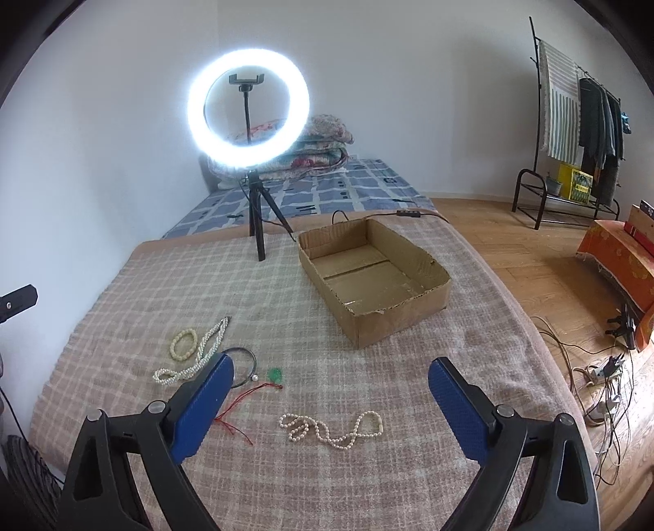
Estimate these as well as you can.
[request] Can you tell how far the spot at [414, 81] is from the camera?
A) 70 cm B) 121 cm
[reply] B) 121 cm
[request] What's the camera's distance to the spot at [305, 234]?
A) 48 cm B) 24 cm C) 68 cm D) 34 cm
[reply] A) 48 cm
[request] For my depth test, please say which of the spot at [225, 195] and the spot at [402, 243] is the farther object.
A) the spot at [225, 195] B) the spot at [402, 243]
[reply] A) the spot at [225, 195]
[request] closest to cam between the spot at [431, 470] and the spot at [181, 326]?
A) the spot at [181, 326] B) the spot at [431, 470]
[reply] B) the spot at [431, 470]
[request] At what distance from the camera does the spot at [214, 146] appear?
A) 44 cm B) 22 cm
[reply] A) 44 cm
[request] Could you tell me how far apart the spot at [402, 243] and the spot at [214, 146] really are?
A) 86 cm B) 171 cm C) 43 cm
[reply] C) 43 cm
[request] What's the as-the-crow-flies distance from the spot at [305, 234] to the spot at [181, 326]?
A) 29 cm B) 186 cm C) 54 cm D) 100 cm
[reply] A) 29 cm
